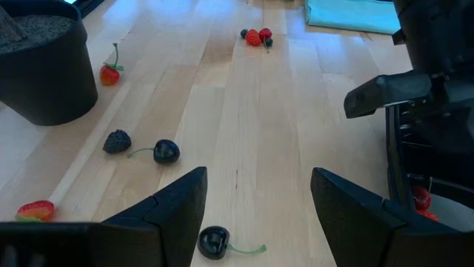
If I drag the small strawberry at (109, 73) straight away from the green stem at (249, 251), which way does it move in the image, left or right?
Left.
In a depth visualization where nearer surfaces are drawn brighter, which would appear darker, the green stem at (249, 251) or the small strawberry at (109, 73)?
The small strawberry.
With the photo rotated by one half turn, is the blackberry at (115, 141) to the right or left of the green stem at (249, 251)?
Right.
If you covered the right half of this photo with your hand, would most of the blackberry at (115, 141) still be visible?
Yes.
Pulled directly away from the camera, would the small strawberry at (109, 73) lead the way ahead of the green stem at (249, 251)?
Yes.
